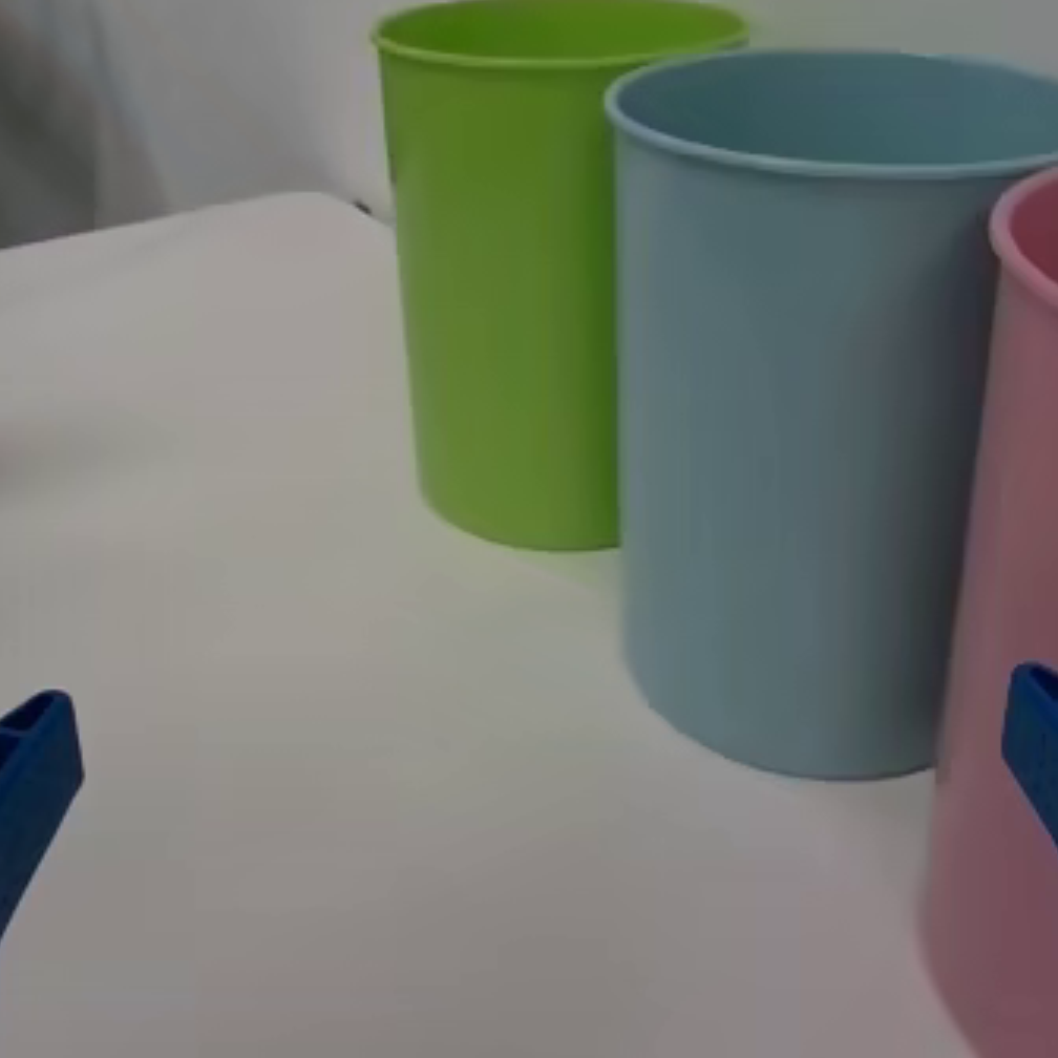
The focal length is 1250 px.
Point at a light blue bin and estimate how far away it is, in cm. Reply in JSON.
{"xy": [807, 303], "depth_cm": 35.4}
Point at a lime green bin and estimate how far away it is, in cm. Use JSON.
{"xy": [499, 143], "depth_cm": 47.9}
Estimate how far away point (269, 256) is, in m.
0.917
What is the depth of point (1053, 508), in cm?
26.9
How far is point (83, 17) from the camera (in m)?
1.676
